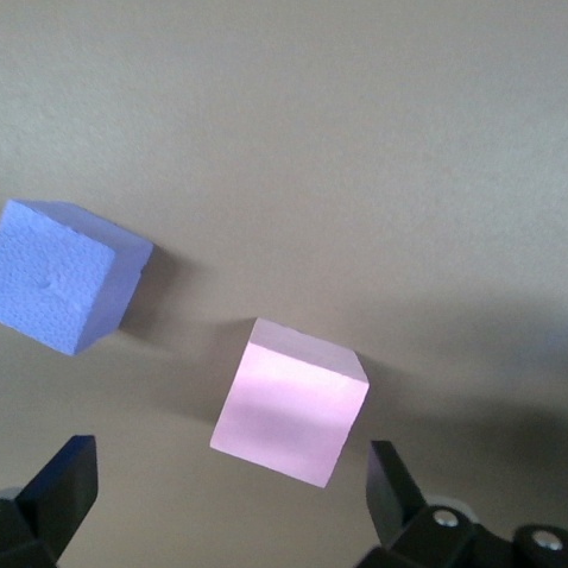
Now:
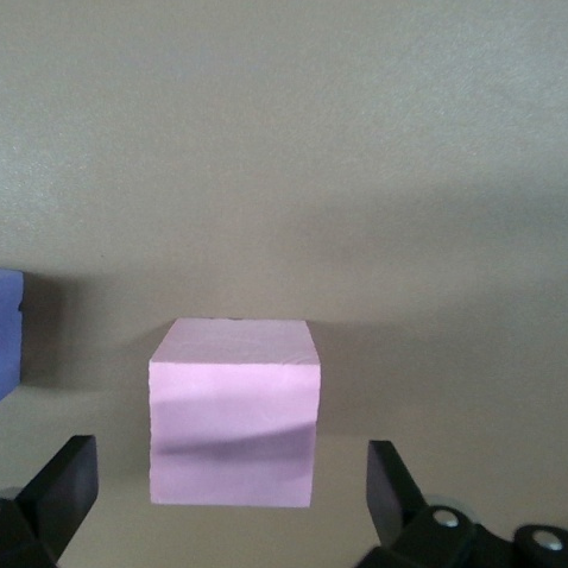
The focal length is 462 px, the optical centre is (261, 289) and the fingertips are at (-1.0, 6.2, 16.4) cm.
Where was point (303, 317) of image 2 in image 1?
[353, 348]
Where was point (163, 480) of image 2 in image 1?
[224, 431]
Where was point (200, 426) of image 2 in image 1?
[270, 400]
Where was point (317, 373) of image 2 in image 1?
[365, 390]
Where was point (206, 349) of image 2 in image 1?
[285, 347]
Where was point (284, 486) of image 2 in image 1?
[311, 465]
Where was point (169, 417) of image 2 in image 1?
[248, 386]
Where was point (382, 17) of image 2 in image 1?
[486, 145]
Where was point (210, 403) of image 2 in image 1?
[282, 386]
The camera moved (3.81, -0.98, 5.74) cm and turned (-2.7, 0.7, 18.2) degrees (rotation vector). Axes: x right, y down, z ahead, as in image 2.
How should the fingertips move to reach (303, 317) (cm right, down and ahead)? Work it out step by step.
Same point in image 1: (353, 348)
Lens distortion: small
With the camera's turn undone = (353, 348) rotated by (2.7, -0.7, -18.2) degrees = (357, 296)
Parallax in x = 357 − 303 = 54 px
Pixels from centre = 357 − 261 = 96 px
Depth = (focal length × move right − pixels from centre × move ahead) ÷ parallax = (462 × 3.81 − 96 × 5.74) ÷ 54 = (1760.22 − 551.04) ÷ 54 = 1209.18 ÷ 54 = 22.4 cm
Right of the camera = (x − centre x) × depth ÷ focal length = (303 − 261) × 22.4 ÷ 462 = 2.0 cm
Down from the camera = (y − centre y) × depth ÷ focal length = (317 − 289) × 22.4 ÷ 462 = 1.4 cm
From the fingertips = (right, down, depth) − fingertips = (2.0, 1.4, 22.4) − (-1.0, 6.2, 16.4) = (3.0, -4.8, 6.0) cm
Would closing now pinch that exact spot? no
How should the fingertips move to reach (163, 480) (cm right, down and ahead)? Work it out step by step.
Same point in image 1: (224, 431)
Lens distortion: small
With the camera's turn undone = (224, 431) rotated by (2.7, -0.7, -18.2) degrees = (261, 413)
Parallax in x = 261 − 163 = 98 px
Pixels from centre = 261 − 261 = 0 px
Depth = (focal length × move right − pixels from centre × move ahead) ÷ parallax = (462 × 3.81 − 0 × 5.74) ÷ 98 = (1760.22 − 0) ÷ 98 = 1760.22 ÷ 98 = 18.0 cm
Right of the camera = (x − centre x) × depth ÷ focal length = (163 − 261) × 18.0 ÷ 462 = -3.8 cm
Down from the camera = (y − centre y) × depth ÷ focal length = (480 − 289) × 18.0 ÷ 462 = 7.4 cm
From the fingertips = (right, down, depth) − fingertips = (-3.8, 7.4, 18.0) − (-1.0, 6.2, 16.4) = (-2.8, 1.2, 1.6) cm
Would closing now pinch that exact spot? maybe
